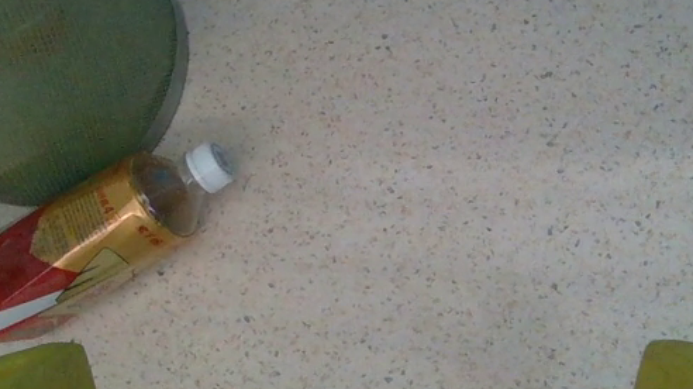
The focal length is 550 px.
End effector frame, image vertical: up or down toward the round green bin located at (16, 33)?
1: down
2: up
Answer:
2
How far laterally do the gripper fingers have to travel to be aligned with the round green bin located at (16, 33)?
1: 0.161 m to the right
2: 0.161 m to the left
Answer:
2
would 0.08 m of forward travel leave the gripper short of the round green bin located at (16, 33)
1: No
2: Yes
Answer:
2
